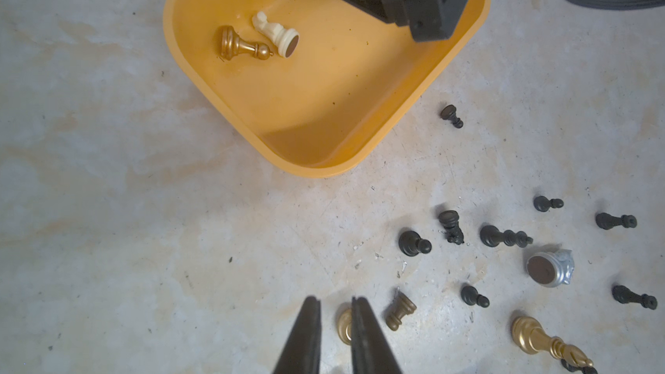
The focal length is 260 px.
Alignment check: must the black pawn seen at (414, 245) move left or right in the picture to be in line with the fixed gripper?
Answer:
left
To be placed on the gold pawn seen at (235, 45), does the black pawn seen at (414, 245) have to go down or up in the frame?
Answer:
up
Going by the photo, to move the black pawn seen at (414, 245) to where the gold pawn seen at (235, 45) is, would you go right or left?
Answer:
left
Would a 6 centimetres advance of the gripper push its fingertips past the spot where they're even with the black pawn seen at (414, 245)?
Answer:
no
